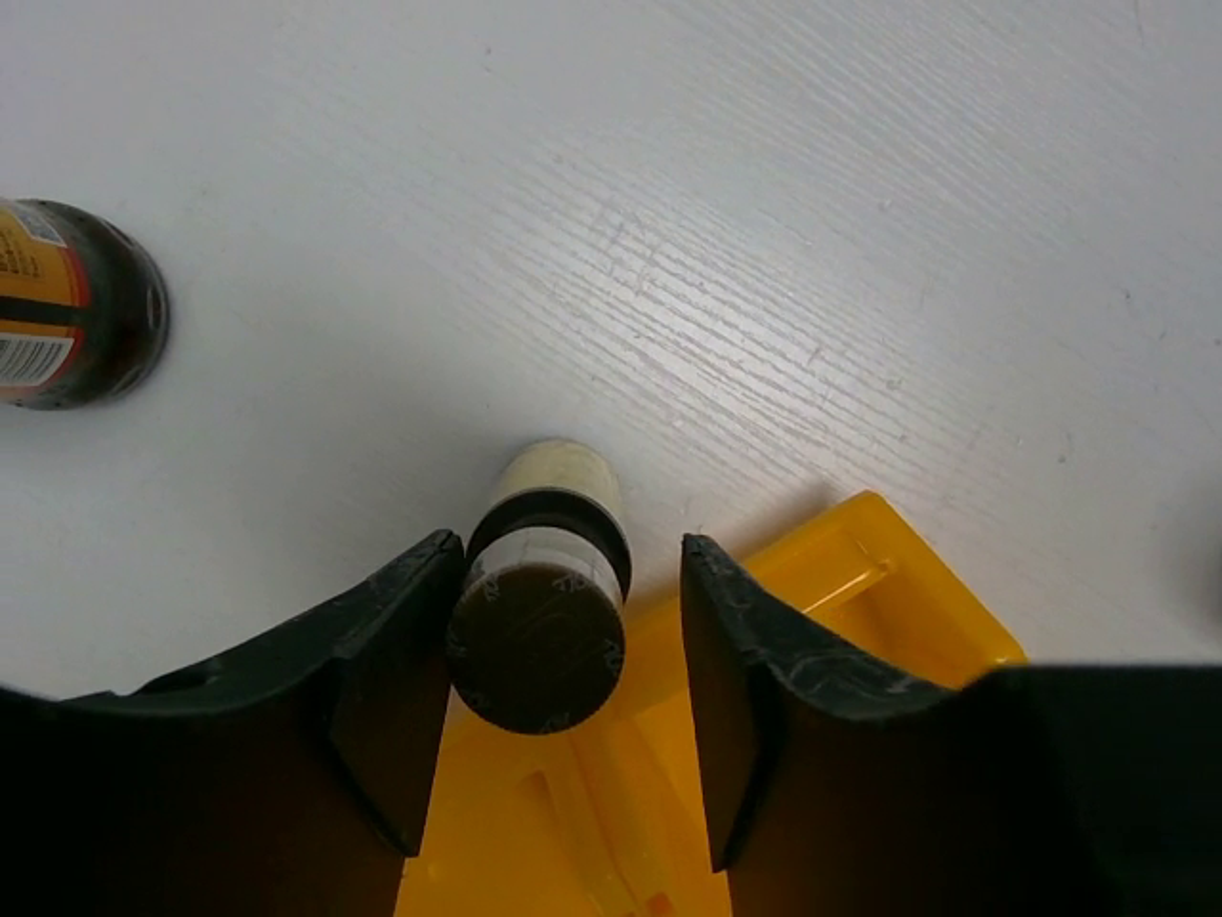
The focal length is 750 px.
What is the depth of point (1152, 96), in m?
0.253
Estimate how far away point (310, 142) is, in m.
0.251
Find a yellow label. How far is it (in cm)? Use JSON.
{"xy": [41, 268], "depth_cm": 19.9}
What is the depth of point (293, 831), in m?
0.070
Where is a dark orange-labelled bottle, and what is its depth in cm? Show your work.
Location: (83, 291)
Edges: (84, 213), (84, 404)
Size in pixels = 404 - 213 = 191 px
Actual size ~ 5.9 cm
Depth = focal length * actual size / size in pixels = 750 * 5.9 / 191 = 23.2 cm
